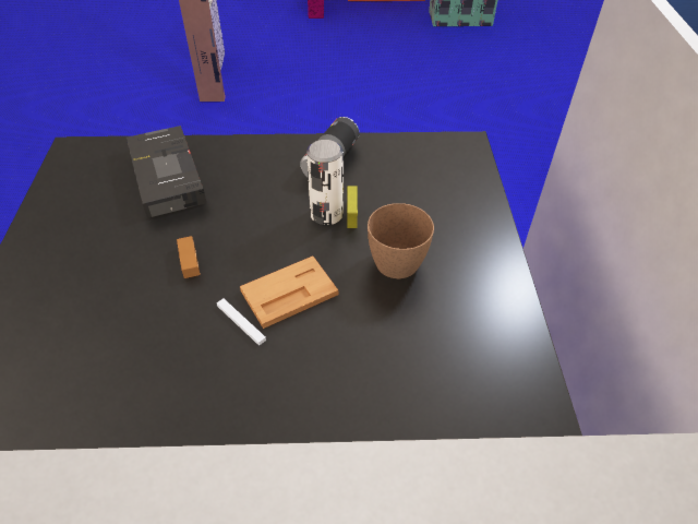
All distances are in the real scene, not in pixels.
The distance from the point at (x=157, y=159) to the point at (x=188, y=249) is 22 centimeters.
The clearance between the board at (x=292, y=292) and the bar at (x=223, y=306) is 1 centimeter.
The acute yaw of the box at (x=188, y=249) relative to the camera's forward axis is 18 degrees.
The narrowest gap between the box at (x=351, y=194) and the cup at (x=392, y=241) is 5 centimeters.
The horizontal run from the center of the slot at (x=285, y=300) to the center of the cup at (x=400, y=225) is 18 centimeters.
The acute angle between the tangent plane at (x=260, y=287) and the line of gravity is 90 degrees.
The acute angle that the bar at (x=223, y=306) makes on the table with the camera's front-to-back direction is 45 degrees.
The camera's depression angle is 48 degrees.
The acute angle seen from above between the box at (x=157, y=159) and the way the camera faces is 22 degrees.
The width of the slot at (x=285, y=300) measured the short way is 2 centimeters.
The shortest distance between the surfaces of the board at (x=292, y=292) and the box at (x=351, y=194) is 9 centimeters.
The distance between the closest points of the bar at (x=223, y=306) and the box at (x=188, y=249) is 7 centimeters.
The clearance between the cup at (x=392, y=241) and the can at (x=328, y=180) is 8 centimeters.
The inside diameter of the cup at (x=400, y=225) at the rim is 9 centimeters.
